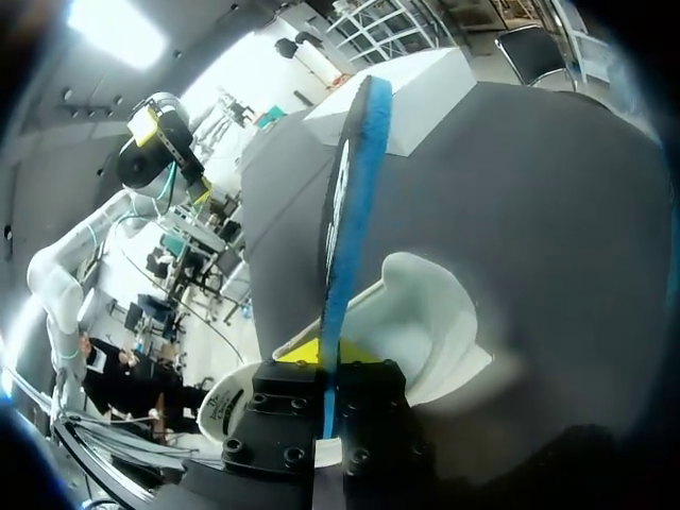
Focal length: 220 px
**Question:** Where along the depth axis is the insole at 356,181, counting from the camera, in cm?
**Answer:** 5.4 cm from the camera.

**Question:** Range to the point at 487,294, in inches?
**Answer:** 6.4 in from the camera.

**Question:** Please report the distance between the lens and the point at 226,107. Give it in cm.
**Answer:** Maybe 118.0 cm.

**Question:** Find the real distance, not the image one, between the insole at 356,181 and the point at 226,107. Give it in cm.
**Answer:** 169.3 cm or so.

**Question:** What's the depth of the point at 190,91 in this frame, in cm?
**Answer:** About 283.1 cm.

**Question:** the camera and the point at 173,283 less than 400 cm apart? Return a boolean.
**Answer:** True

